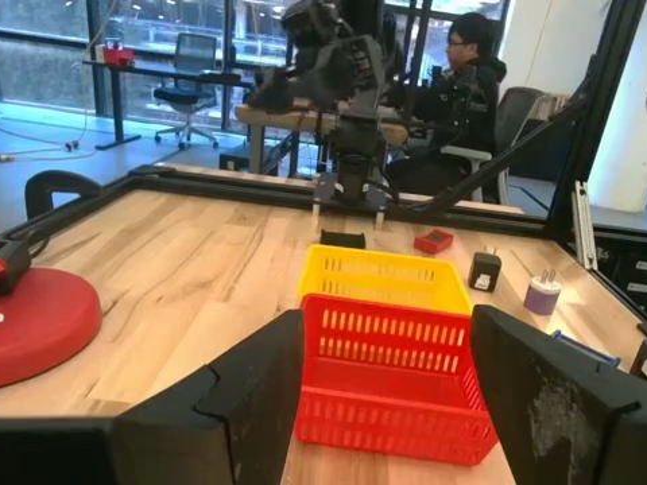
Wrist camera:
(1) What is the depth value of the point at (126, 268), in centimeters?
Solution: roughly 49.4 cm
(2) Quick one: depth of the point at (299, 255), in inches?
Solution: roughly 22.6 in
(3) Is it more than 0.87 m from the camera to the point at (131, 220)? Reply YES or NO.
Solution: NO
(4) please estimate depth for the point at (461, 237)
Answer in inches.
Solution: roughly 27.4 in
